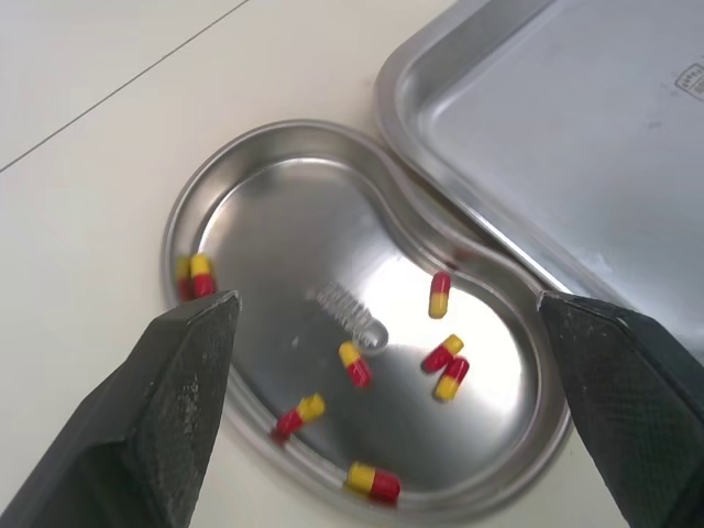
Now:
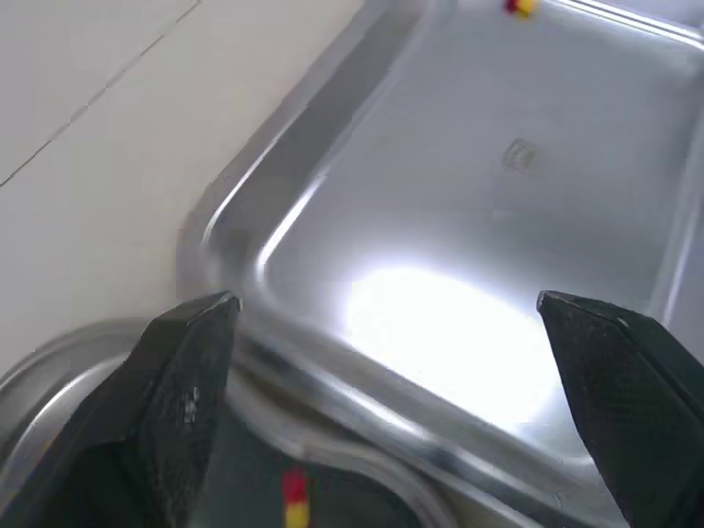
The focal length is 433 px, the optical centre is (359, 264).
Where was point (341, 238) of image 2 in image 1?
[508, 111]
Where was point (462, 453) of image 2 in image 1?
hidden
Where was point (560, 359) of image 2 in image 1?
on the gripper
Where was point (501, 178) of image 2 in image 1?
[669, 95]
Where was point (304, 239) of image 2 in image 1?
[475, 104]
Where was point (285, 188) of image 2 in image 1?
[469, 59]
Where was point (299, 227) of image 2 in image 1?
[473, 94]
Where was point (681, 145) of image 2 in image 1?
out of view
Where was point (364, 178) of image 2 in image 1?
[539, 68]
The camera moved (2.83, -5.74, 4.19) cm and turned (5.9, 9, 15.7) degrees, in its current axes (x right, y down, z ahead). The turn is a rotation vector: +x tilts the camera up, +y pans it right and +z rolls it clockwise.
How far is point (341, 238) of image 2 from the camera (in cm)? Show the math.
Same point in image 1: (508, 111)
Lens distortion: small
Without the rotation = (508, 111) rotated by (-5.9, -9, -15.7) degrees = (395, 140)
Parallax in y = 140 - 238 = -98 px
Pixels from centre = 140 - 264 = -124 px
Depth = (focal length · move down - pixels from centre · move ahead) / parallax = (433 · (-5.74) - (-124) · 4.19) / (-98) = (-2485.42 - (-519.56)) / (-98) = -1965.86 / (-98) = 20.1 cm
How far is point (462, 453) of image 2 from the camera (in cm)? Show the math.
Same point in image 1: hidden, so can't triangulate
Depth by eye ≈ 14.9 cm
